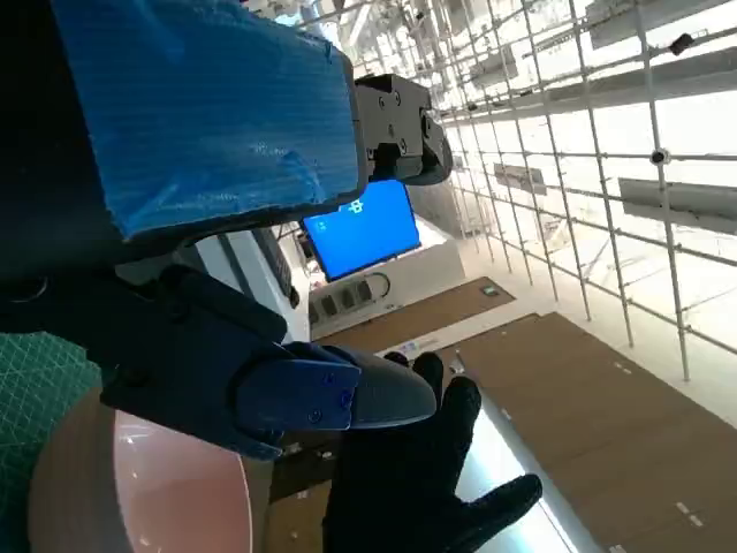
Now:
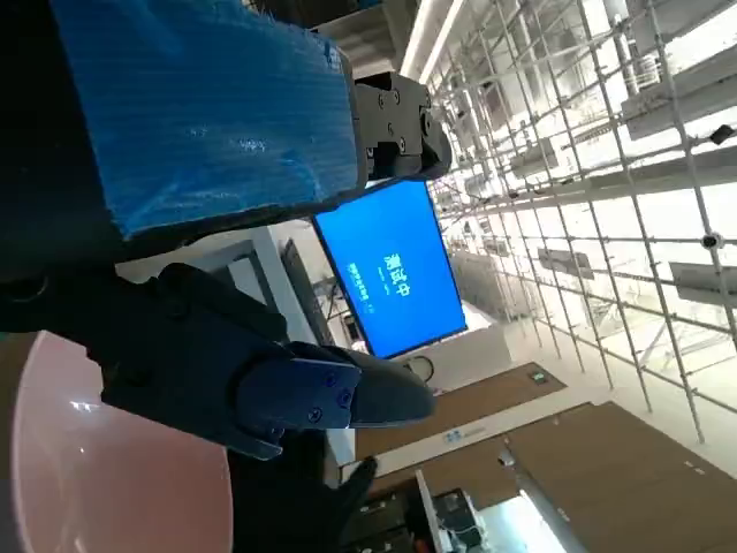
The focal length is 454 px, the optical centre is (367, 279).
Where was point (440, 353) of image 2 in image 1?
[396, 269]
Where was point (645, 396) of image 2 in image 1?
[586, 307]
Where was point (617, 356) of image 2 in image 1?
[564, 270]
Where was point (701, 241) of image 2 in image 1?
[650, 157]
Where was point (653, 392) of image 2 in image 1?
[593, 302]
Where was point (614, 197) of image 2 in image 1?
[571, 111]
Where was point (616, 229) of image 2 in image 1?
[571, 145]
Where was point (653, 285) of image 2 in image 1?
[601, 200]
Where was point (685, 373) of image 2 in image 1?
[623, 284]
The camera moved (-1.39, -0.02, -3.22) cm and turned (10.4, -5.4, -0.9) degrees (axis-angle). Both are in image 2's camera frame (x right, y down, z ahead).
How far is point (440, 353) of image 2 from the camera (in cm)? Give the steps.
In image 1: (396, 269)
Lens distortion: small
Without the rotation = (396, 269) rotated by (-10.4, 5.4, 0.9) degrees = (440, 353)
Disparity in x = 440 − 440 = 0 px, too small to triangulate
Estimated depth ≈ 431.9 cm
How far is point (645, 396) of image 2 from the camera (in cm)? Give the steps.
In image 1: (586, 307)
Lens distortion: small
Without the rotation = (586, 307) rotated by (-10.4, 5.4, 0.9) degrees = (648, 400)
Disparity in y = 400 − 396 = 4 px, too small to triangulate
Estimated depth ≈ 351.8 cm
